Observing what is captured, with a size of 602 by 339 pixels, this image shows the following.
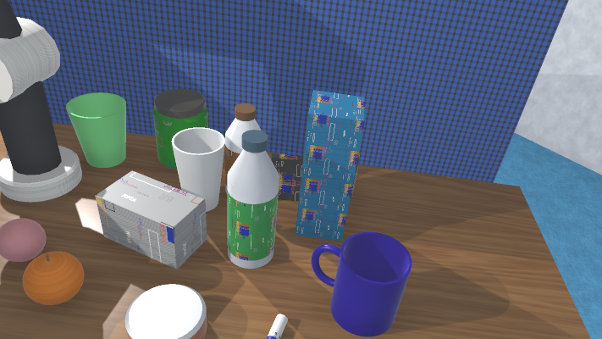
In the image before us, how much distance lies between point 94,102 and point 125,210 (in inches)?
10.66

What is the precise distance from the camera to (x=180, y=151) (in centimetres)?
63.5

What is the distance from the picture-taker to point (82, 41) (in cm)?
92.2

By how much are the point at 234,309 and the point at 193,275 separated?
0.08 metres

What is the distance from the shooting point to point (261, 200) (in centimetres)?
55.6

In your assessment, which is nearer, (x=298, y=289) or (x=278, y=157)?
(x=298, y=289)

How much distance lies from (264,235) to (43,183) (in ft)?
1.10

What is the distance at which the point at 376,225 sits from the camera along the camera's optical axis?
715 mm

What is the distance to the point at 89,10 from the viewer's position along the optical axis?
2.908 ft

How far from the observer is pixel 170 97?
29.60 inches

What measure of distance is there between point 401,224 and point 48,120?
1.769 ft

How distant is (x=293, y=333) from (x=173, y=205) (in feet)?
0.72

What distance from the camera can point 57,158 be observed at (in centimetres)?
70.7

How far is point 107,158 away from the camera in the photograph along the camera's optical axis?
0.76 m

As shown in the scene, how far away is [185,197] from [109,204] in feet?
0.30

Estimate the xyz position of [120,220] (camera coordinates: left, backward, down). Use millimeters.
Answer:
(232, -608, 66)

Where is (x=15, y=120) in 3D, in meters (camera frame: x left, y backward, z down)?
(0.378, -0.636, -0.064)

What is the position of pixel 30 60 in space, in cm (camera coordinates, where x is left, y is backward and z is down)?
(34.0, -60.3, -13.7)

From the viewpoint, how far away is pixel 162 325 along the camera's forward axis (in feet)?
1.63
